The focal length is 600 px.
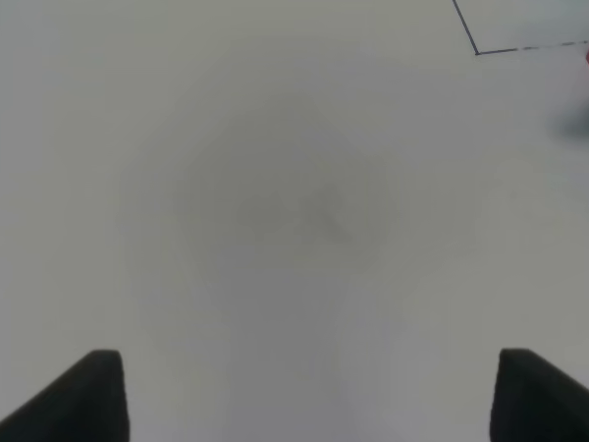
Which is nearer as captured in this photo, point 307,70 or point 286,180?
point 286,180

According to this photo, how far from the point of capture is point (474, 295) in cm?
38.7

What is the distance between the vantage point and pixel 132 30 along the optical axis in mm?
551

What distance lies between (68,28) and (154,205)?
9.11 inches

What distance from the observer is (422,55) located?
1.709ft

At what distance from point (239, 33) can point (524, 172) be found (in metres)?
0.28

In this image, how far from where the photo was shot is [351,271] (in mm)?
399

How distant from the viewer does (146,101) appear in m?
0.50

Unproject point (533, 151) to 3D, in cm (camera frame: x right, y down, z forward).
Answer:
(18.0, -5.2, 45.4)

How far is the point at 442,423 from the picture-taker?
0.34m

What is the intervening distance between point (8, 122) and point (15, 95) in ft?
0.10

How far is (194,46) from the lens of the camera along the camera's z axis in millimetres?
537

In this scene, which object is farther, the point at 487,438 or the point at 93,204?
the point at 93,204

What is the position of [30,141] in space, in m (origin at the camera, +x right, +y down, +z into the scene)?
(-0.208, -0.062, 0.475)

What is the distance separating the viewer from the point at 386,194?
43.5 centimetres

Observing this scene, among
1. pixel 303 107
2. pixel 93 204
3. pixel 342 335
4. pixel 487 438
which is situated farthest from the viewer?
pixel 303 107

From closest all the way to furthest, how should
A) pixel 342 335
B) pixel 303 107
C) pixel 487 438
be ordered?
pixel 487 438
pixel 342 335
pixel 303 107

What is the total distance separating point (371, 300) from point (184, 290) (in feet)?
0.40

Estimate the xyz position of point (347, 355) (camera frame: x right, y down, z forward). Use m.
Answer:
(0.032, 0.082, 0.366)

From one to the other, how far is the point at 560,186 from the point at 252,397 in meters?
0.26

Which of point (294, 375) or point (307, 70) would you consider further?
point (307, 70)

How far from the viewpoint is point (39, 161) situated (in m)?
0.46

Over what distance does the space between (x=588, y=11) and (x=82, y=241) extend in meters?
0.48
